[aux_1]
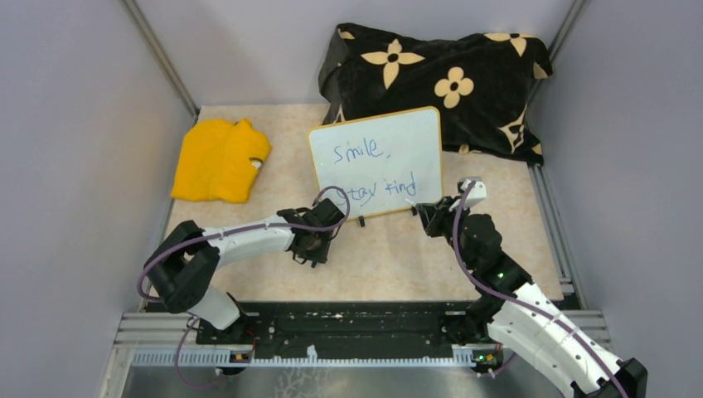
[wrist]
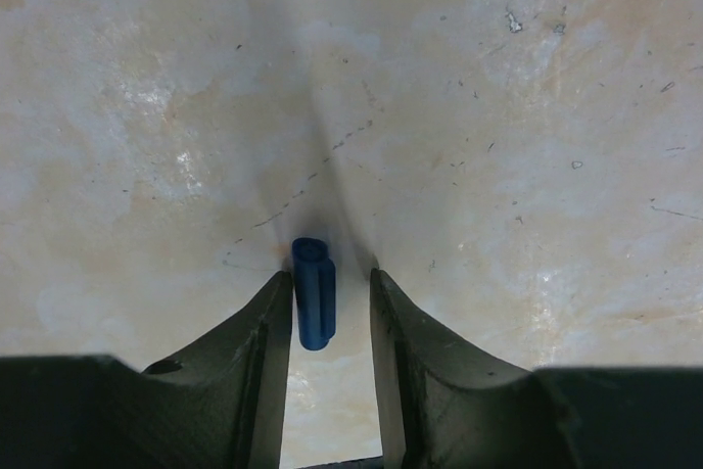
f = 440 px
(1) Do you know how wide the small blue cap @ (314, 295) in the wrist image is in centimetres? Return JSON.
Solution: {"estimate_cm": 1.3}
